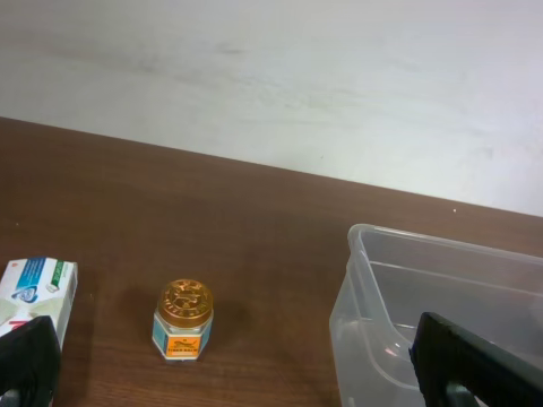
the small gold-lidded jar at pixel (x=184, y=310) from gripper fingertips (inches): 7
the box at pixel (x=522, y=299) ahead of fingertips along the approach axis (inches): 7
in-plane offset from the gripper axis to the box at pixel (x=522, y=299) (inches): right: 10; down: 6
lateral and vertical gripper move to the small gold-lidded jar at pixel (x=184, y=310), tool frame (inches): left: 2; down: 4
